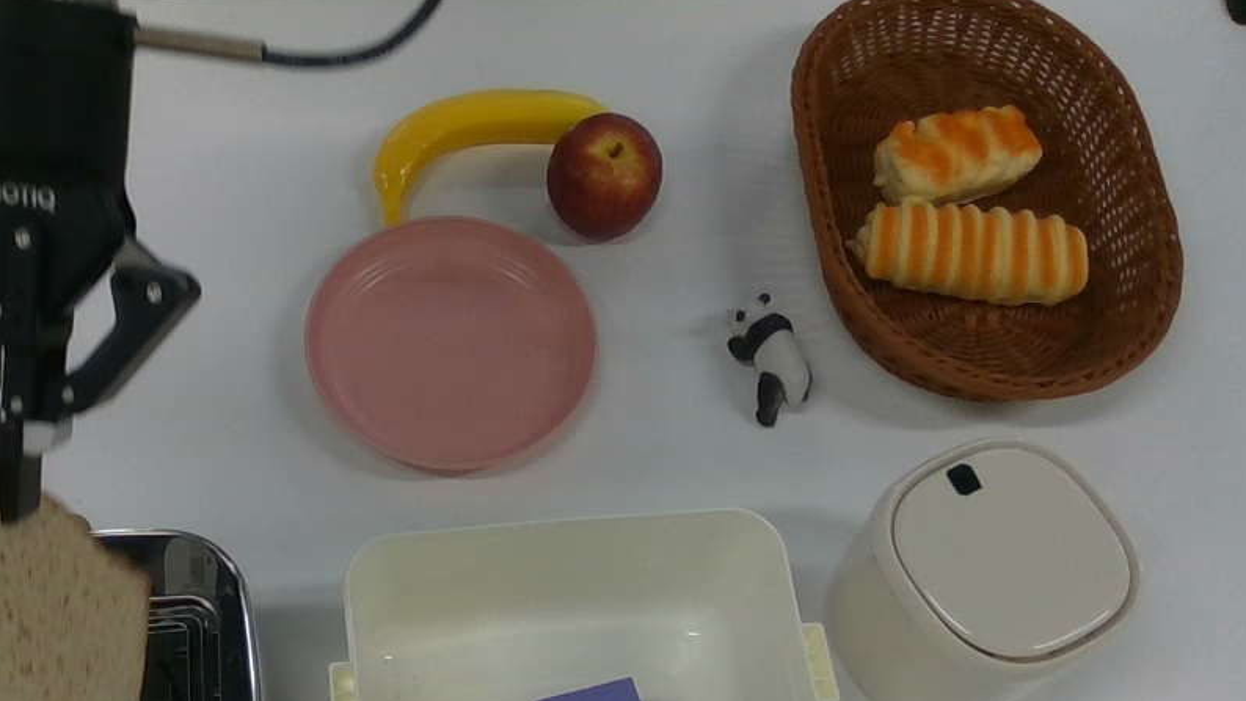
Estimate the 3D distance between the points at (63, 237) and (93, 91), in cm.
4.8
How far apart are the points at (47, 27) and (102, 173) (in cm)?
4.8
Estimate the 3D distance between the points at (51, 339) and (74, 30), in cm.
10.3
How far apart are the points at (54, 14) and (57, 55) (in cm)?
1.2
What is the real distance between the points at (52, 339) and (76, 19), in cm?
10.6
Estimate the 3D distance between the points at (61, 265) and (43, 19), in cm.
7.8
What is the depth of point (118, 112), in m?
0.45
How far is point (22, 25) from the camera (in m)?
0.42
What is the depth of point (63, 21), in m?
0.42
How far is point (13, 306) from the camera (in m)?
0.46
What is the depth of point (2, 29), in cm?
41.7
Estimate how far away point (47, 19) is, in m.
0.42
